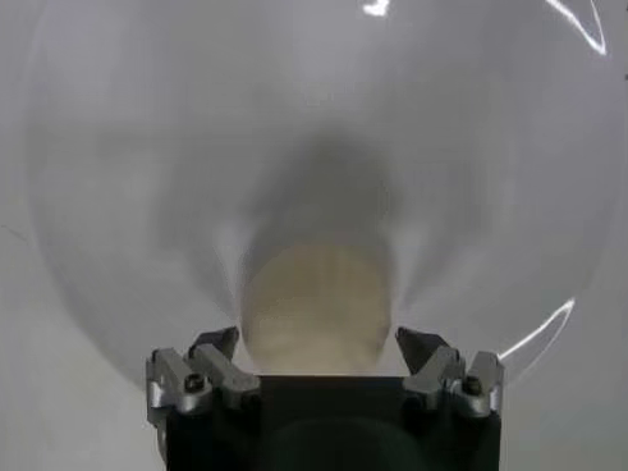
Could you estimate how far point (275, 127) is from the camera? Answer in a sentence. It's roughly 23.8 cm from the lens.
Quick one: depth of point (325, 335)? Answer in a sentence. I'd estimate 25.1 cm.
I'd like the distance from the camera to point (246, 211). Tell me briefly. Approximately 24.1 cm.
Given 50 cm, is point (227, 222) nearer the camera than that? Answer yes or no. yes
